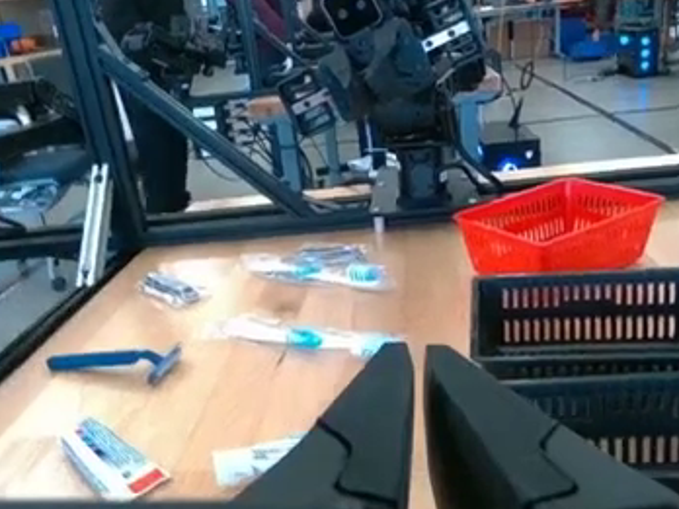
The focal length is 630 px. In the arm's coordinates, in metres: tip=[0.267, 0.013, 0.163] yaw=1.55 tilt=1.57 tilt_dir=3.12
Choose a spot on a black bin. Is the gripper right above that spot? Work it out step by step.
Black bin: pixel (580, 324)
Going straight down, the gripper lands: below the image
Error right in the image ≈ 0.121 m
Error up in the image ≈ 0.303 m
Image right, in the arm's axes = (cos(yaw), sin(yaw)) = (cos(1.55), sin(1.55)) = (0.021, 1.000)
Image up, in the arm's axes = (-sin(yaw), cos(yaw)) = (-1.000, 0.021)
Move = error right × image right + error up × image up = 0.121 × (0.021, 1.000) + 0.303 × (-1.000, 0.021) = (-0.300, 0.127) m
Goal = tip + move = (0.267, 0.013) + (-0.300, 0.127) = (-0.033, 0.140) m
Distance to move = √((-0.300)² + 0.127²) = 0.326 m
Lined up (within 0.02 m)? 0.326 ≥ 0.02, so no
